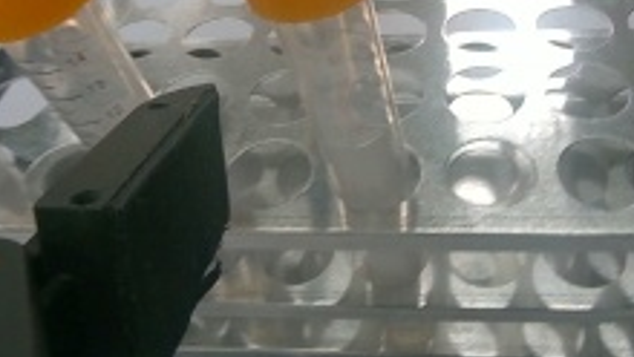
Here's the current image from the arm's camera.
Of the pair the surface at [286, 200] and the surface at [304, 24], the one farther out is the surface at [286, 200].
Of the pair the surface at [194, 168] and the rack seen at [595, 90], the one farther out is the rack seen at [595, 90].
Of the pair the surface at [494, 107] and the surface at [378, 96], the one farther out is the surface at [494, 107].
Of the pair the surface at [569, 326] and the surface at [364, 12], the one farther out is the surface at [569, 326].
